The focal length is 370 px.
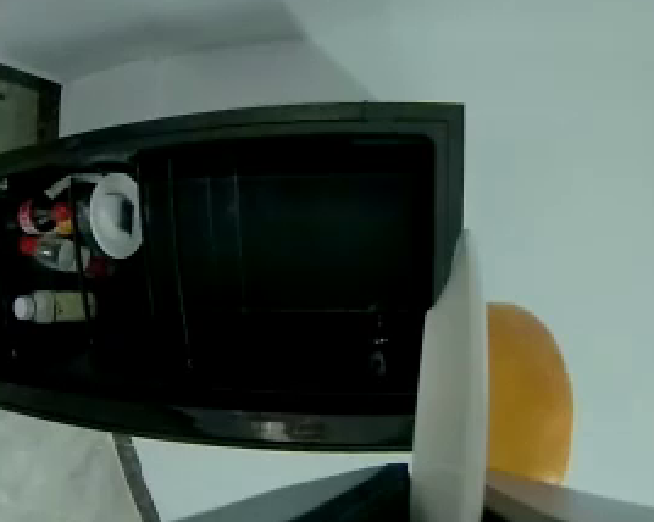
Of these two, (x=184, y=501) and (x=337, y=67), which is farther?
(x=184, y=501)

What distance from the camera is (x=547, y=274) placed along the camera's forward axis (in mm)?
700

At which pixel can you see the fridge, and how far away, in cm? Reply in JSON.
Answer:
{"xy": [203, 279], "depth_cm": 72.2}

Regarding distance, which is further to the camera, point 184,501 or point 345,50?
point 184,501

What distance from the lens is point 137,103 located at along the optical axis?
786 millimetres

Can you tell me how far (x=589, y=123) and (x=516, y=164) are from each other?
19.2 centimetres

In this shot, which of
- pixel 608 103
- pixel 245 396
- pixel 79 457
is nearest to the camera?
pixel 245 396

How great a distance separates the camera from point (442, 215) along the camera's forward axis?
36.0 cm

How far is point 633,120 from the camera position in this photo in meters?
0.604

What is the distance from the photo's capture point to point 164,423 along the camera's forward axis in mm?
414

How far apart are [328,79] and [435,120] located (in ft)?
1.463

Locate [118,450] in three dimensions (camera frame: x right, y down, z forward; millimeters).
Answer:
(-700, 591, 1070)

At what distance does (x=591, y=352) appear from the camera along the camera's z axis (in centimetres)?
69.3

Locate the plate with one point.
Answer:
(445, 403)

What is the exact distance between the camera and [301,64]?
719 mm

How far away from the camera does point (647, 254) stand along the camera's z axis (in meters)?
0.638

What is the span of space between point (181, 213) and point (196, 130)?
0.330 meters

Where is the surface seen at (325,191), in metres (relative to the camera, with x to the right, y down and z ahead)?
(-0.004, -0.124, 0.657)

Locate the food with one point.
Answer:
(523, 393)

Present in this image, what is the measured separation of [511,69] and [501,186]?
0.248 m
